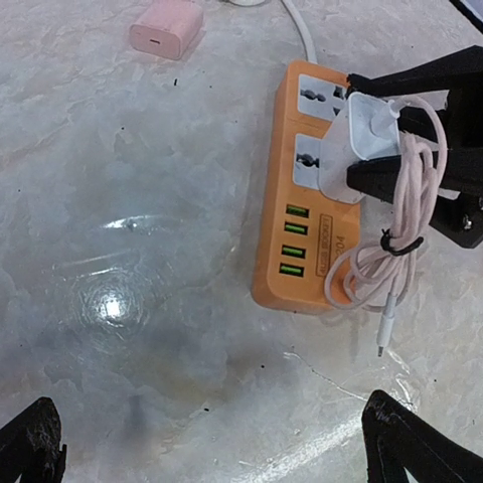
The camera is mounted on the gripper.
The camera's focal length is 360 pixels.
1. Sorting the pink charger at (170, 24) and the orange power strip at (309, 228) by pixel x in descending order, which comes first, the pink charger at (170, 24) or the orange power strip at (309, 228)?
the orange power strip
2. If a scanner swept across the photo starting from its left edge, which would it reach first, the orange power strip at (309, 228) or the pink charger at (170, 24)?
the pink charger
